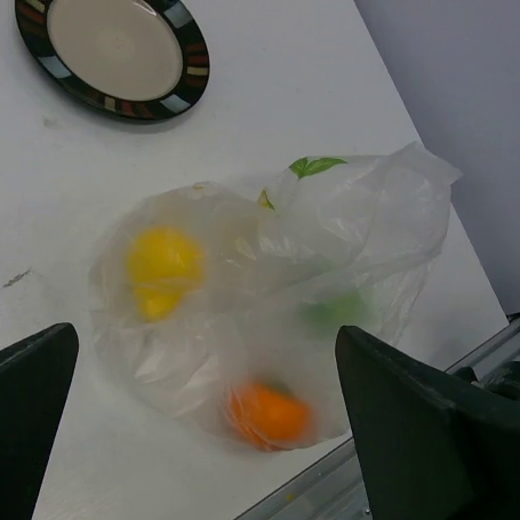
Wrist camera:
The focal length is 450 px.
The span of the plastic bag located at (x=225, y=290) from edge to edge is 29 centimeters.
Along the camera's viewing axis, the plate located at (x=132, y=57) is 53 centimeters out.
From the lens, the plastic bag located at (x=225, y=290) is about 49 centimeters away.
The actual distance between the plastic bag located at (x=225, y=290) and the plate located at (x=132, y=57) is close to 30 centimeters.
